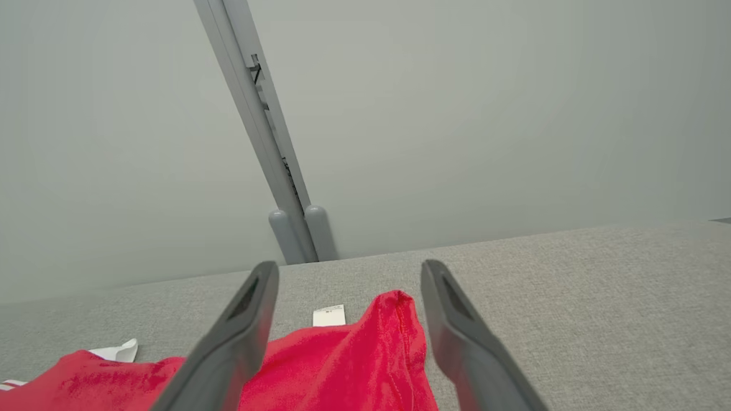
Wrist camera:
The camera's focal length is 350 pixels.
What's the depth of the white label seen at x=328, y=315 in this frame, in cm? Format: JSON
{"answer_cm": 27.6}
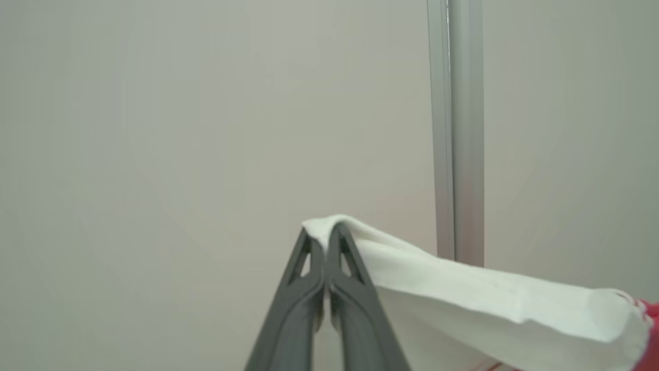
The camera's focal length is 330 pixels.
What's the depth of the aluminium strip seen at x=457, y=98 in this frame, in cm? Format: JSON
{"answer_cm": 40.6}
